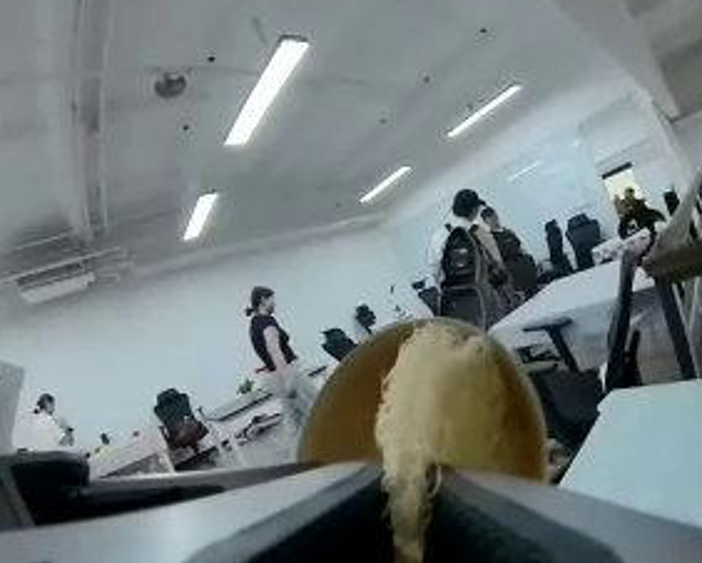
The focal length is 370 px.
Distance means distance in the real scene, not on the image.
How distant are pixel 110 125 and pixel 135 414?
3.349 meters

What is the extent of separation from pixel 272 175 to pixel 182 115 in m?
2.043

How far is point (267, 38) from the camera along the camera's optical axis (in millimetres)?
2966

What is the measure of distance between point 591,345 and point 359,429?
175.5 cm

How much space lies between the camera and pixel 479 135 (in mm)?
5230

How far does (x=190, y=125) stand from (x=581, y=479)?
4.241 m

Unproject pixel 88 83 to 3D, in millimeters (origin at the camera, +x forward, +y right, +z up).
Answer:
(2519, -2094, 1514)

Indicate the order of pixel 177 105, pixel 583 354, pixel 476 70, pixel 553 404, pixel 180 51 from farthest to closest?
pixel 476 70
pixel 177 105
pixel 180 51
pixel 583 354
pixel 553 404

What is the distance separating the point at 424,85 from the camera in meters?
4.550

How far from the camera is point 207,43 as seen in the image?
9.063 feet

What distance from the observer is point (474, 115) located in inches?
168.82

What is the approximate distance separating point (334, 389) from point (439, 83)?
5315 millimetres

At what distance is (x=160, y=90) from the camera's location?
2022 mm

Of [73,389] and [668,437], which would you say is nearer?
[668,437]

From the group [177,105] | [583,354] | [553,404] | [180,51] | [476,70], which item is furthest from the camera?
[476,70]

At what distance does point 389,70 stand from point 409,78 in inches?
15.24

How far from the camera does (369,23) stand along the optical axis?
3182 millimetres

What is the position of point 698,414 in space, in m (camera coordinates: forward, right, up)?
(0.476, 0.607, -0.243)

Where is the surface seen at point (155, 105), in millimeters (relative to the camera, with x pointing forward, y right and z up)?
(3199, -1840, 1598)

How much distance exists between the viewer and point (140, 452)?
384.6cm

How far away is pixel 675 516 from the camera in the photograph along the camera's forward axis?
1.082ft

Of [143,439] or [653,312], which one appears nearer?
[653,312]

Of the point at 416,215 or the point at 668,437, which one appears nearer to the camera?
the point at 668,437
